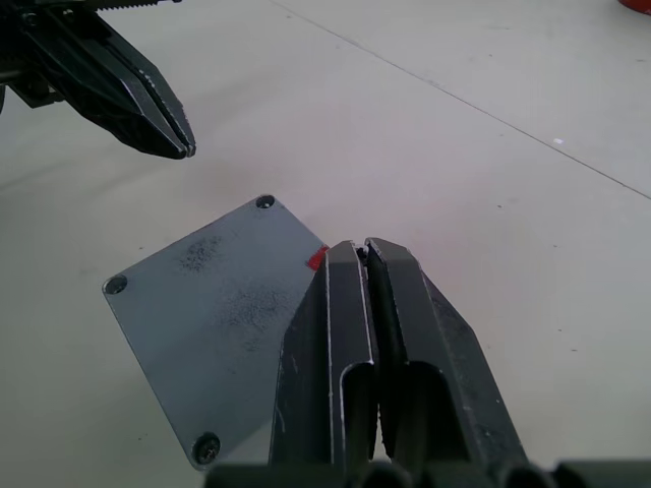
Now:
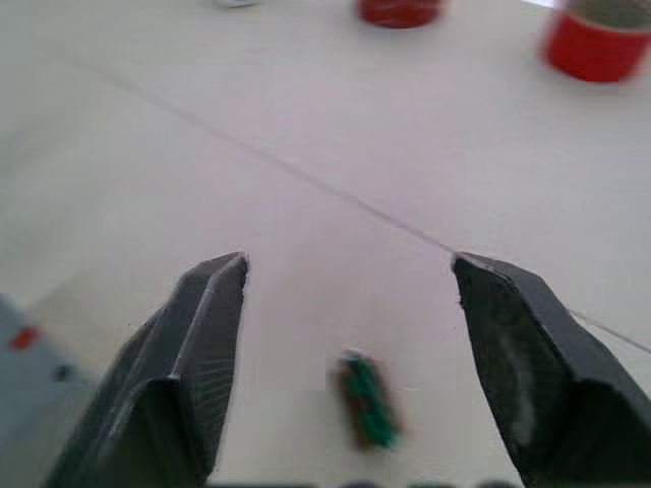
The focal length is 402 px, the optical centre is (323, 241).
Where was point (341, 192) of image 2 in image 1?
[603, 194]
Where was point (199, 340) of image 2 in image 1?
on the gripper
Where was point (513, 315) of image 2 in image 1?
on the gripper
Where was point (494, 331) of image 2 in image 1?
on the gripper
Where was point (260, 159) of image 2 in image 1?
[494, 139]
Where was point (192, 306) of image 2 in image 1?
on the gripper
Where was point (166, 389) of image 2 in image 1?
on the gripper
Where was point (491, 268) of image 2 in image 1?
on the gripper
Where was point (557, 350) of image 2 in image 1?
on the gripper
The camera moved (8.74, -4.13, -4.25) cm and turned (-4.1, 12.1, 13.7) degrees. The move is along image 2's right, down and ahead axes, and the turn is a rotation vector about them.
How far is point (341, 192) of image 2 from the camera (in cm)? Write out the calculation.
Same point in image 1: (603, 194)
Lens distortion: small
With the camera's turn undone = (603, 194) rotated by (4.1, -12.1, -13.7) degrees = (476, 122)
Shift in x = 476 - 341 = 135 px
Pixels from centre = 476 - 323 = 153 px
Depth = (focal length * move right - pixels from centre * move ahead) / shift = (402 * 8.74 - 153 * (-4.25)) / 135 = (3513.48 - (-650.25)) / 135 = 4163.73 / 135 = 30.8 cm
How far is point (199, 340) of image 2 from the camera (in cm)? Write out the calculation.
Same point in image 1: it moves with the camera, so can't triangulate
Estimated depth ≈ 6.5 cm
